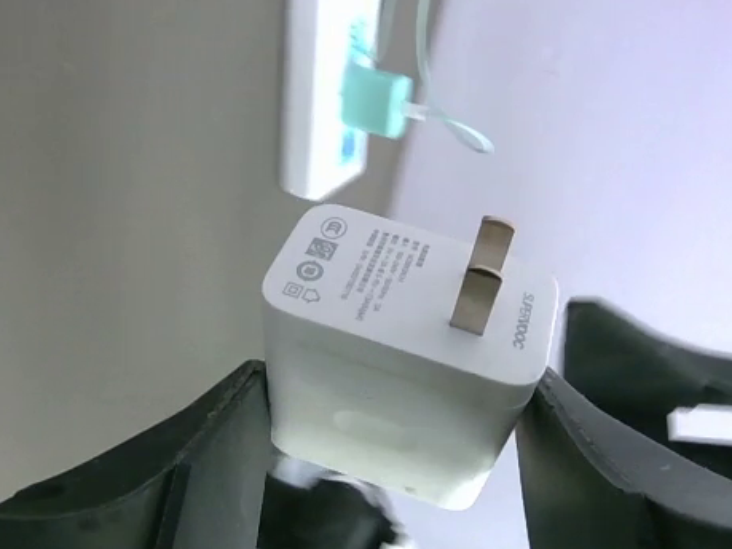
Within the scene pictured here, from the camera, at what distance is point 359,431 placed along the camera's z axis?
0.429 ft

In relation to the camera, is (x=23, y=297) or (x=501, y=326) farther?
(x=23, y=297)

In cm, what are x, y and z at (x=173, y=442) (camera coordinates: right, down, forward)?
(-2.9, 2.5, 9.3)

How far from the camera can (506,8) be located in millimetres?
681

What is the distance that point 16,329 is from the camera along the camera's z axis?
0.304 metres

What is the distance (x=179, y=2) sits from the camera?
331 millimetres

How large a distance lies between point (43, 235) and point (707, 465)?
1.064 ft

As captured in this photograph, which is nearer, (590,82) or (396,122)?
(396,122)

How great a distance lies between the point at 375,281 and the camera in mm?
118

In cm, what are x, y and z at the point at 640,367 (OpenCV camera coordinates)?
(11.3, 3.9, 25.2)

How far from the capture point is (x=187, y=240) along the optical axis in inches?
15.75

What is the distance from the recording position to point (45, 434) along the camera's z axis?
34.4 centimetres

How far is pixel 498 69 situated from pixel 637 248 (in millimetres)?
251

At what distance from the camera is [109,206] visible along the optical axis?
13.11 inches

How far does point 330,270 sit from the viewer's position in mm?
119

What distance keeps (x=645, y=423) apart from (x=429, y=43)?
49.7 centimetres

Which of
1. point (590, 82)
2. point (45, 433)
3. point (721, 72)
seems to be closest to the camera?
point (45, 433)

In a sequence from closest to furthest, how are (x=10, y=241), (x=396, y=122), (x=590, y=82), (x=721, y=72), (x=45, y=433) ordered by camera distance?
(x=10, y=241) < (x=45, y=433) < (x=396, y=122) < (x=721, y=72) < (x=590, y=82)

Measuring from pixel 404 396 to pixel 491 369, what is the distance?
1.9 cm

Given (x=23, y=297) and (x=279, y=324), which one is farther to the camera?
(x=23, y=297)

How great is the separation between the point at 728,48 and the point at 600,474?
2.195 ft

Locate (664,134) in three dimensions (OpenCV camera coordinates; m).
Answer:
(0.312, -0.146, 0.641)

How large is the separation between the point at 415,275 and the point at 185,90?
281 mm
